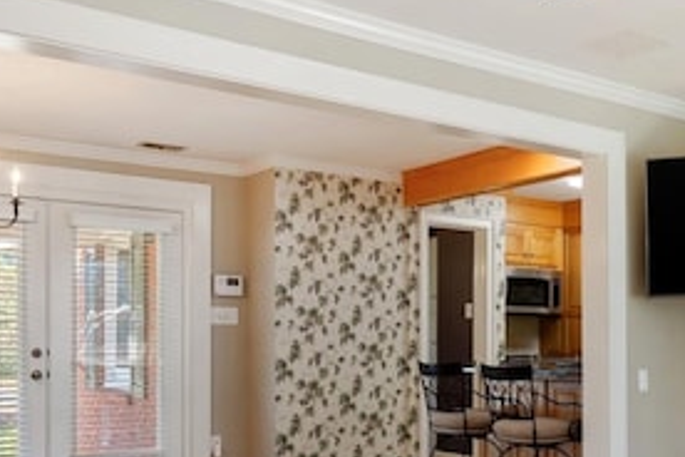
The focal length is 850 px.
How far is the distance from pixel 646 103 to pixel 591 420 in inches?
72.3

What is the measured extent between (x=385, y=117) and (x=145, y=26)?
1.10 meters

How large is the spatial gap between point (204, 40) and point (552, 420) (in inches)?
119

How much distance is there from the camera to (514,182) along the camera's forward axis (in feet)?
19.2

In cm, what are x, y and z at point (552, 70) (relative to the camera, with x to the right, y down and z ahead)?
(108, -79, 435)

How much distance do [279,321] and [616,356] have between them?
9.60 feet

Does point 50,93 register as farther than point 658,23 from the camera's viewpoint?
Yes

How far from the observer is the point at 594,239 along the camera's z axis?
4.63 meters

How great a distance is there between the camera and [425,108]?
3901 millimetres

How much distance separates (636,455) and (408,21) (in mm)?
2665

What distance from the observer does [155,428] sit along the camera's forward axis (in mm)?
6458

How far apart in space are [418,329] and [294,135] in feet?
7.44

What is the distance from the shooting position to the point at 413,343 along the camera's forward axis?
7.25 metres

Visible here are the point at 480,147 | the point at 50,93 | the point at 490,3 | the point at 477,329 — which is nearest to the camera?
the point at 490,3

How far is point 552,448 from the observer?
16.9 ft

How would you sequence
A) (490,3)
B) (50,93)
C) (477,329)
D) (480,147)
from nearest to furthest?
(490,3) < (50,93) < (480,147) < (477,329)

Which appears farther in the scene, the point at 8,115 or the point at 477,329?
the point at 477,329

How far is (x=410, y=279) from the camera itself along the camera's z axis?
288 inches

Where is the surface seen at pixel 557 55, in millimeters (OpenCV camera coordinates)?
(1055, -830, 4166)

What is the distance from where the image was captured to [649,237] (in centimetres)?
462

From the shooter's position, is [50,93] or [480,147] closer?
[50,93]

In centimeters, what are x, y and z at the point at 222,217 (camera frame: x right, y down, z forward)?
(-93, -6, 692)

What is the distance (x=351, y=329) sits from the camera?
6981mm
